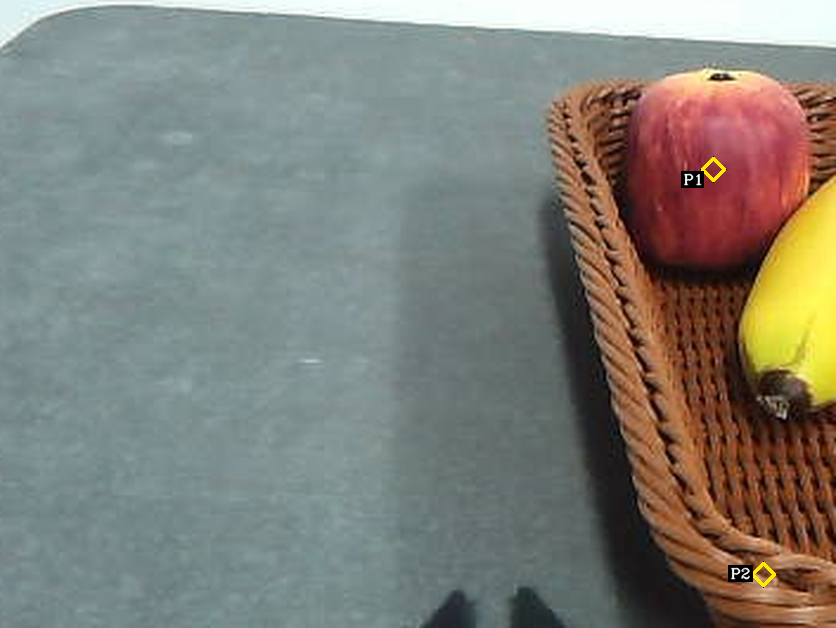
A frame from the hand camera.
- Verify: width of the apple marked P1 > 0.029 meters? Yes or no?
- yes
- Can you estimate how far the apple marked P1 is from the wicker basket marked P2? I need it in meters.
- approx. 0.197 meters
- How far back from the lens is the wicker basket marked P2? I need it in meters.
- approx. 0.209 meters
